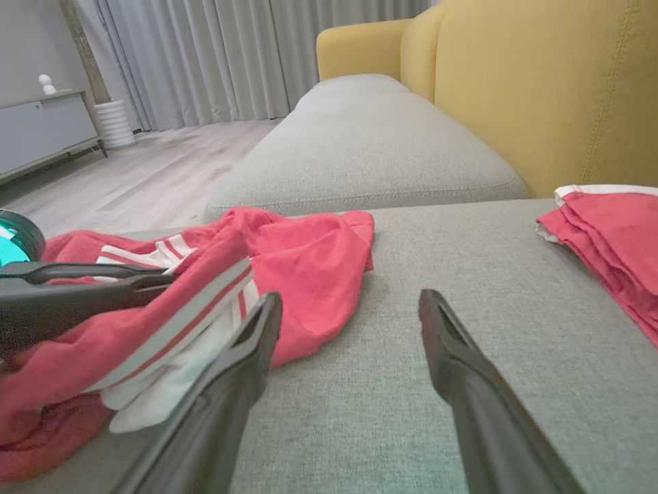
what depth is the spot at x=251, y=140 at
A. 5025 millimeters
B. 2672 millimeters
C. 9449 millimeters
B

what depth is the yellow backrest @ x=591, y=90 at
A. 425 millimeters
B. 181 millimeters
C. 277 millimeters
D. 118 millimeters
A

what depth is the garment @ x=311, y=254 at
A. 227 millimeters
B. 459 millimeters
A

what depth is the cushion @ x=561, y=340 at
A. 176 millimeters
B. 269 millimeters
A

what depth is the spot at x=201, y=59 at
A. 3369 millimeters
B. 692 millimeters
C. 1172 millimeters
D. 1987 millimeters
A

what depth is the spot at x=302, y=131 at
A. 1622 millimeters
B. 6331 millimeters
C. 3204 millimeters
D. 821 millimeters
D

